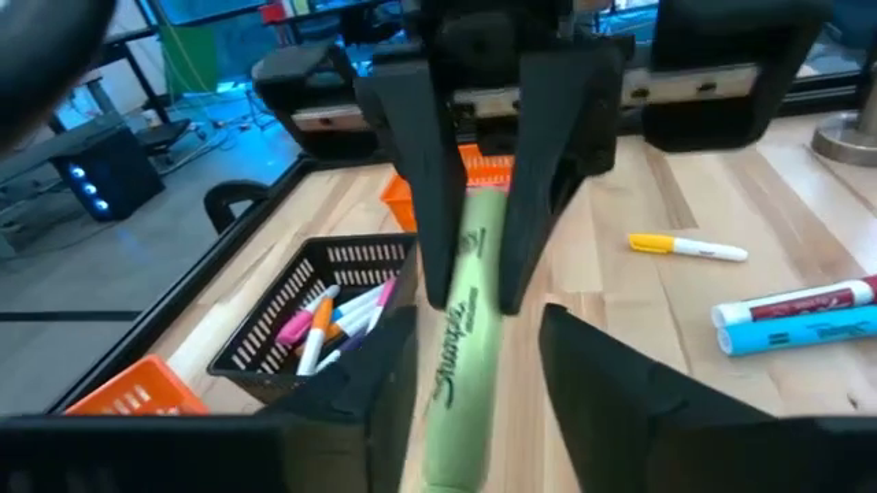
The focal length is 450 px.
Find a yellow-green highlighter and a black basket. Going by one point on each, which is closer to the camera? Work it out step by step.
Yellow-green highlighter: pixel (461, 404), depth ≈ 10.8 cm
Black basket: pixel (354, 262), depth ≈ 39.9 cm
Depths: 10.8 < 39.9
Closer: yellow-green highlighter
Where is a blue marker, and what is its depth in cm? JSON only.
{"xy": [820, 327], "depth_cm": 26.5}
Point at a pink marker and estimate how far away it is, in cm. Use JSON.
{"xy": [293, 330], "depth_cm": 34.6}
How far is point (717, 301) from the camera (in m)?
0.31
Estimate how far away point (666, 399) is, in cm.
6.3
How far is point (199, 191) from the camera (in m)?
3.11
